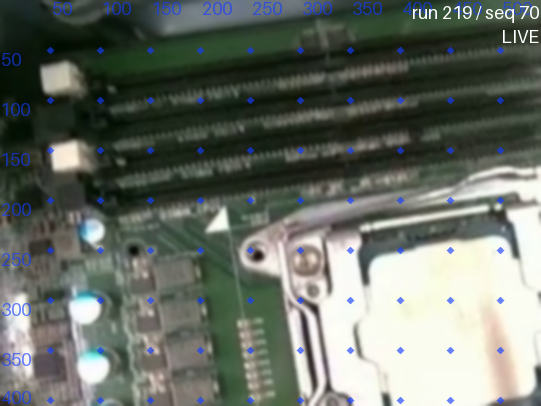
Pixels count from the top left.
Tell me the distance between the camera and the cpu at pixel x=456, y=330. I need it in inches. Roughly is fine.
7 in
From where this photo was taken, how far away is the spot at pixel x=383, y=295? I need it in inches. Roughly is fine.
7 in
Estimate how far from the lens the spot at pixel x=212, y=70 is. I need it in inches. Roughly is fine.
8 in
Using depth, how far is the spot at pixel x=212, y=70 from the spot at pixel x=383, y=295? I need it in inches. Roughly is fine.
3 in
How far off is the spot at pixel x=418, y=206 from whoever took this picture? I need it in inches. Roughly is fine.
8 in
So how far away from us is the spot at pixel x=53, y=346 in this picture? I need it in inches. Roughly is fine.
8 in
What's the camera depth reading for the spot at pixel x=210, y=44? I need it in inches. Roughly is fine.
8 in
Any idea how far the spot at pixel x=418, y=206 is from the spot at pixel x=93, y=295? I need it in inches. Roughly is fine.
3 in
